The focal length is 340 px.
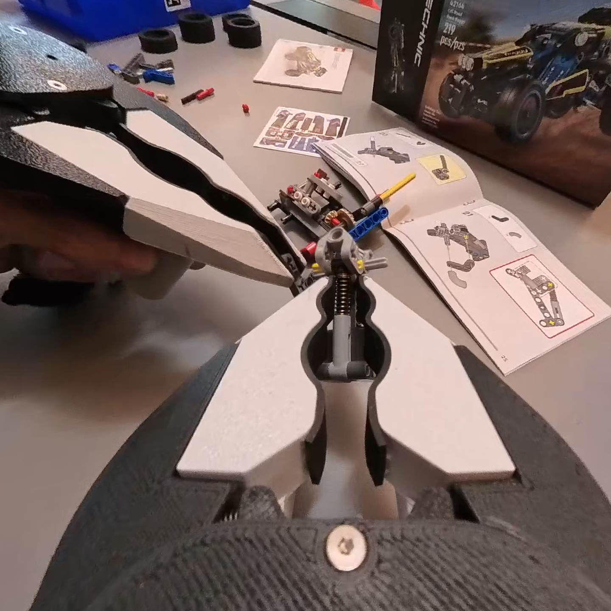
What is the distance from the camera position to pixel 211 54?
18.01 inches

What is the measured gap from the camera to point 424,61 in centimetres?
31.1

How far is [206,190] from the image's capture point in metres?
0.154

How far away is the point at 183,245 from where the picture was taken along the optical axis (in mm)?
134

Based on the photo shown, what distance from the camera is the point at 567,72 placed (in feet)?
0.772

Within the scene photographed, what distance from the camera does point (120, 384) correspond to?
0.615ft

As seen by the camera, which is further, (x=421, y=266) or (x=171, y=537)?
(x=421, y=266)

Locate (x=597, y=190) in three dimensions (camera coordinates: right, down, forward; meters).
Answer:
(0.244, -0.096, 0.260)

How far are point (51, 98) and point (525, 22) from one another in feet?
1.005

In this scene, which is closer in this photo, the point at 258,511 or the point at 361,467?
the point at 258,511

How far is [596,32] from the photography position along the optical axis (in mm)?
213

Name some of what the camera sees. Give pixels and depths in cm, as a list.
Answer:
- black spring (340,299): 13.5 cm
- sticker sheet (300,131): 34.6 cm
- leaflet (305,65): 43.7 cm
- open instruction booklet (467,250): 23.5 cm

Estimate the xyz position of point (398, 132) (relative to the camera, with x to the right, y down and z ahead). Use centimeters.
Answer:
(9.6, -17.6, 34.2)

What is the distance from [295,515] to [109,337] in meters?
0.138

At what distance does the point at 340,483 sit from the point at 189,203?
0.443 ft

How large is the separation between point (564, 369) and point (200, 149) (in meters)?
0.228

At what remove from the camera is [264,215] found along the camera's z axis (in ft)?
0.497
